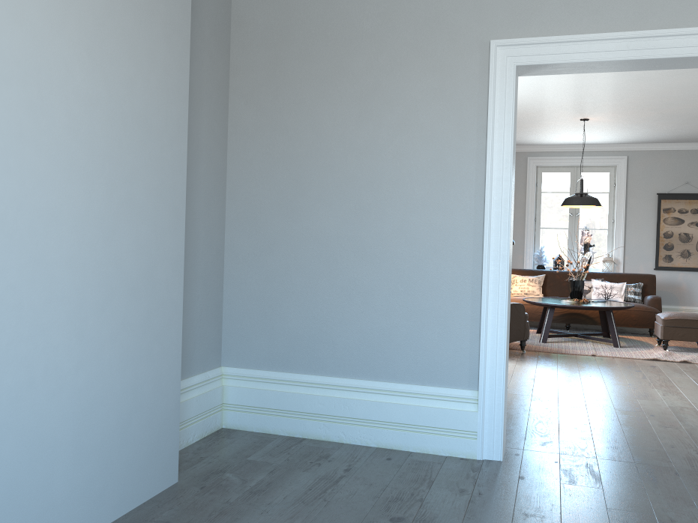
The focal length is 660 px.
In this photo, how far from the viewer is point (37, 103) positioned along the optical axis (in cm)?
213

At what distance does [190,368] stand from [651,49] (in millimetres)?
2886

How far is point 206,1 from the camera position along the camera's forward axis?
3664mm

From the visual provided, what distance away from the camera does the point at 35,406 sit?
2180 millimetres

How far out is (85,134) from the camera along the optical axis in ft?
7.72

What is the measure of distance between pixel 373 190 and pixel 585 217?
291 inches

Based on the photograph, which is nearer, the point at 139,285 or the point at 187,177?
the point at 139,285

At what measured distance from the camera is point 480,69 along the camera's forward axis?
3.52 m

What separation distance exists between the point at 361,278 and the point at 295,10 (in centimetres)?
159

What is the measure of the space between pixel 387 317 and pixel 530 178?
24.2 ft

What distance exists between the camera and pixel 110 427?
256 cm

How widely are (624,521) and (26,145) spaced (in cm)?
269

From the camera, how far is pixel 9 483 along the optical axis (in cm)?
209

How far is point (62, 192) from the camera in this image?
226 centimetres

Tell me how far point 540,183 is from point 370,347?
294 inches

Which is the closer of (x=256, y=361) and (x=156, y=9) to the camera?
(x=156, y=9)

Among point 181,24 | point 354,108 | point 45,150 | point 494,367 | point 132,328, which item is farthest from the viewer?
point 354,108

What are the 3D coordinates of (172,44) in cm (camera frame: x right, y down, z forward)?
(-76, -94, 286)

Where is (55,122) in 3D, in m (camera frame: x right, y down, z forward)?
(-0.98, -0.47, 2.21)

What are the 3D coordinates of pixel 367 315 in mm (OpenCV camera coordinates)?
(105, 304, 3722)

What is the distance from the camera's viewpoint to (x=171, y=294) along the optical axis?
293 cm

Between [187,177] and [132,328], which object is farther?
[187,177]

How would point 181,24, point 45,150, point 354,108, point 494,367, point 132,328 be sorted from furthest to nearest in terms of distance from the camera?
point 354,108
point 494,367
point 181,24
point 132,328
point 45,150
